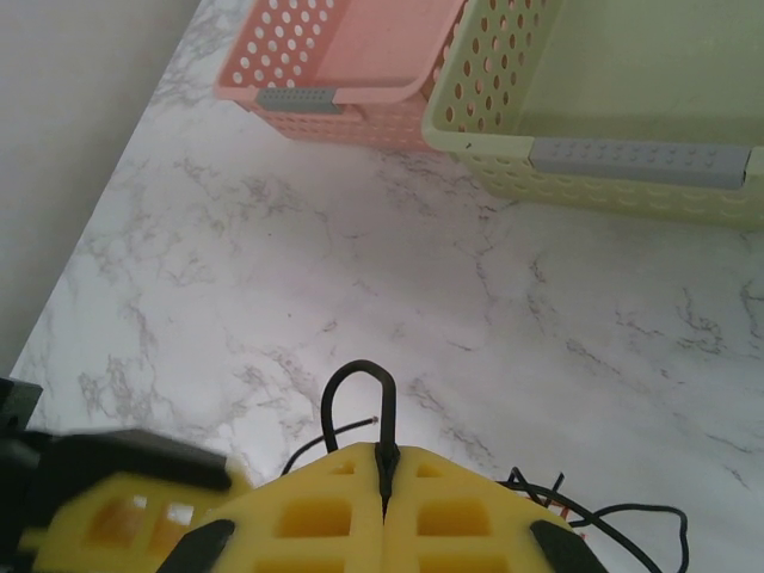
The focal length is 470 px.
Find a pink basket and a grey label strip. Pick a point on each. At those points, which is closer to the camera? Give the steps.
Pink basket: at (332, 71), depth ≈ 43.7 cm
Grey label strip: at (672, 164), depth ≈ 17.6 cm
Compare the depths: 17.6 < 43.7
Closer to the camera: grey label strip
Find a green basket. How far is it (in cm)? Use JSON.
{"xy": [622, 106], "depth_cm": 27.8}
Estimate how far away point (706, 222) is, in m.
0.234
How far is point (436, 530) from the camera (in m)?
0.073
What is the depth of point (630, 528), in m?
0.215
